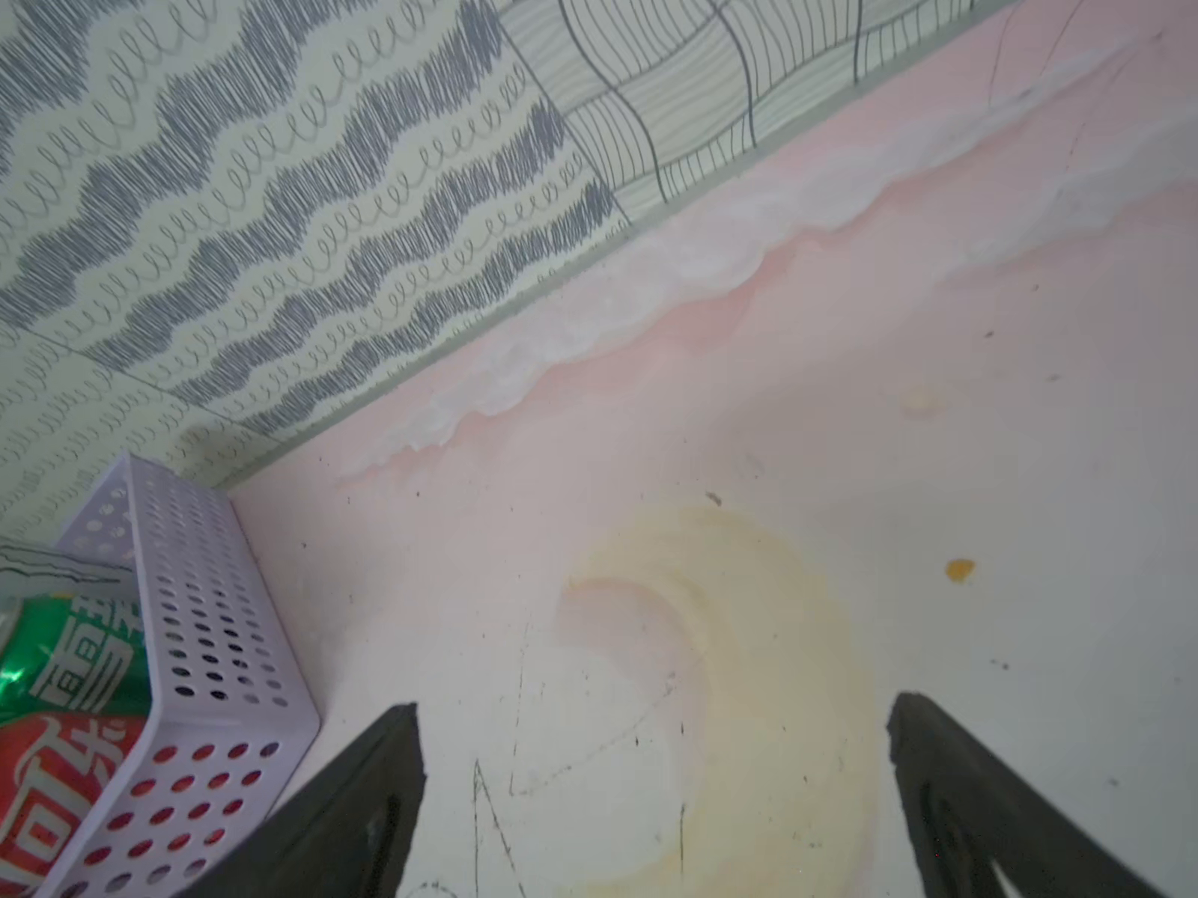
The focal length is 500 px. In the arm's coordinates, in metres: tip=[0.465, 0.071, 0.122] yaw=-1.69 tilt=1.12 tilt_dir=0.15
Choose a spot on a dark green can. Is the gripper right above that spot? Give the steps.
Dark green can: pixel (57, 652)
Where the gripper would land: (797, 758)
Offset right in the image ≈ -0.365 m
Offset up in the image ≈ 0.046 m
Image right, in the arm's axes = (cos(yaw), sin(yaw)) = (cos(-1.69), sin(-1.69)) = (-0.119, -0.993)
Image up, in the arm's axes = (-sin(yaw), cos(yaw)) = (0.993, -0.119)
Move = offset right × image right + offset up × image up = -0.365 × (-0.119, -0.993) + 0.046 × (0.993, -0.119) = (0.089, 0.357) m
New position = tip + move = (0.465, 0.071) + (0.089, 0.357) = (0.554, 0.428) m
Length of the move = √(0.089² + 0.357²) = 0.368 m
Lined up (within 0.02 m)? 0.368 ≥ 0.02, so no
